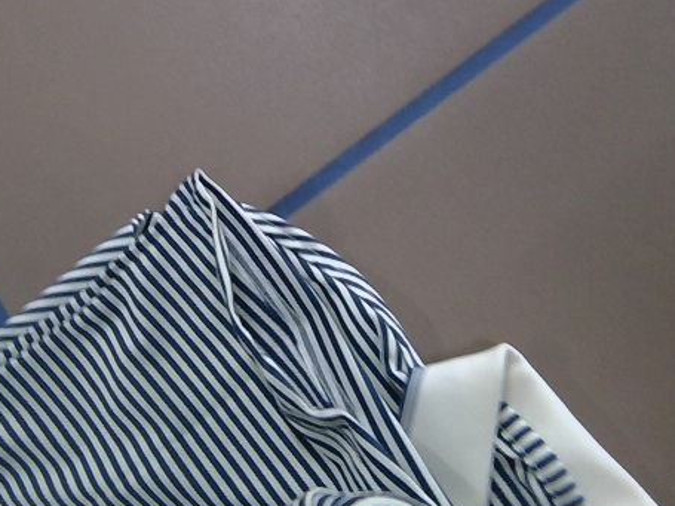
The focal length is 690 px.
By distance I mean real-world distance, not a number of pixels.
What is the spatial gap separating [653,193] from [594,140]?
0.034 metres

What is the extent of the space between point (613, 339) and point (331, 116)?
161 mm

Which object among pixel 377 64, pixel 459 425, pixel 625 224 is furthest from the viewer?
pixel 377 64

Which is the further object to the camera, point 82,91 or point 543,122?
point 82,91

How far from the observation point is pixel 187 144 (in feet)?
1.123

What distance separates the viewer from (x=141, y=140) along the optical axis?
346mm

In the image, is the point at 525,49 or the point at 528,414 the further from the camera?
the point at 525,49

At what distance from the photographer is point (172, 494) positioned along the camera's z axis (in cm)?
29.8

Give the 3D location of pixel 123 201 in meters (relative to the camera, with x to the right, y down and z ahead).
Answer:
(-0.109, -0.026, 0.341)

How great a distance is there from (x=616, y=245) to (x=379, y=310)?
0.351 ft

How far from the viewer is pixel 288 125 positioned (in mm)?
337

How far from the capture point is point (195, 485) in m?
0.297

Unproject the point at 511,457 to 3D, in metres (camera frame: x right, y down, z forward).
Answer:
(0.069, 0.082, 0.288)

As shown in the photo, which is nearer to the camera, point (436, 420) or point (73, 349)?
point (436, 420)

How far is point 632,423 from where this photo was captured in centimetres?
29.5

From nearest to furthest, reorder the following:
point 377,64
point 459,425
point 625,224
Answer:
point 459,425 < point 625,224 < point 377,64

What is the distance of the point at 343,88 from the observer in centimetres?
33.6

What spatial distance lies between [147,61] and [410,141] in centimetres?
14.6

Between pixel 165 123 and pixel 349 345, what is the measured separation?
0.491 ft

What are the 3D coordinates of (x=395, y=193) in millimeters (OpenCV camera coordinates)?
(27, -28, 324)

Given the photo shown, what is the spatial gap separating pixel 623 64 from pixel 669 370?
0.449 ft

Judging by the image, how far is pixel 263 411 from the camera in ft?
0.977

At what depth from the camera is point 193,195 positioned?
323 millimetres
